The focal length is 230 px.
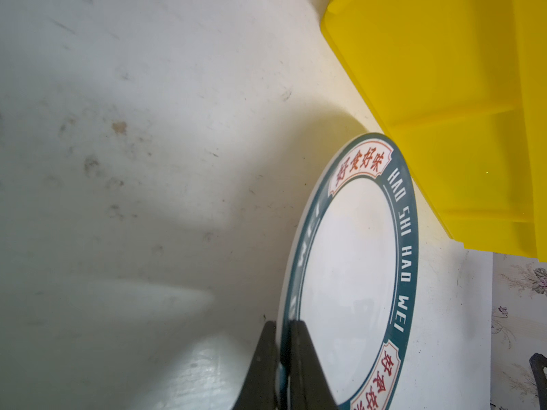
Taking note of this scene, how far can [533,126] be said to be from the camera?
0.128 metres

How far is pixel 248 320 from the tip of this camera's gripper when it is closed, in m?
0.021

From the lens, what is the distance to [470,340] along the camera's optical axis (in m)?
0.407

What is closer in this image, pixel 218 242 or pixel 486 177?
pixel 218 242

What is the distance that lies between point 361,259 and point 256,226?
8.9 centimetres

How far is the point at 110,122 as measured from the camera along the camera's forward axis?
7.7 cm

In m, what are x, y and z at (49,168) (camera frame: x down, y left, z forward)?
(-0.010, 0.064, 0.069)

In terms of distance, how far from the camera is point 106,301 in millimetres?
77

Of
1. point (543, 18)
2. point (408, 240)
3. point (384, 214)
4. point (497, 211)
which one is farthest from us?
point (497, 211)

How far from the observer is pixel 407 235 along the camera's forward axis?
0.627ft

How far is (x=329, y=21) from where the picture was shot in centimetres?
13.5

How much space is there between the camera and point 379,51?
137 millimetres

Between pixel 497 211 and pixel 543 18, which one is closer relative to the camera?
pixel 543 18

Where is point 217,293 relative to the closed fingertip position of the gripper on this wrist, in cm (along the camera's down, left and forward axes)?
(-1.5, 2.8, 0.4)

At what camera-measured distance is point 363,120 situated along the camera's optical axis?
17.6 cm

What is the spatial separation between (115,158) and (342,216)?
11.4 cm

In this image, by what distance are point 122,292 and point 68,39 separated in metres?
0.074

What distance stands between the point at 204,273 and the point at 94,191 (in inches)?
1.79

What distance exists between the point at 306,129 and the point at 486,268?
0.632 m

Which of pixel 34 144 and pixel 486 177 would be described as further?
pixel 486 177

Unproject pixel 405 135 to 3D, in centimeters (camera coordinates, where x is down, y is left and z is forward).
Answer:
(-5.5, -11.2, 18.7)

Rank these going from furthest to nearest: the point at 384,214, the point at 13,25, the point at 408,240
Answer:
the point at 408,240 → the point at 384,214 → the point at 13,25

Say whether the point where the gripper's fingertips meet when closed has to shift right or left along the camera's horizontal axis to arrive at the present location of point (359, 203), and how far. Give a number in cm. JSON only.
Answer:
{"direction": "right", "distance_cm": 5.3}

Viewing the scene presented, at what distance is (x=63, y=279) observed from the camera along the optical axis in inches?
2.80

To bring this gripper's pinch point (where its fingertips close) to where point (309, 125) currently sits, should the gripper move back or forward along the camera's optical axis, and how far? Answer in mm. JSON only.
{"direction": "forward", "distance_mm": 41}

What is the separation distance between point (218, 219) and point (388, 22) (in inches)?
5.25

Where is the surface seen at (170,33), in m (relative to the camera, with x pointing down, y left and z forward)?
(-0.060, 0.038, 0.088)
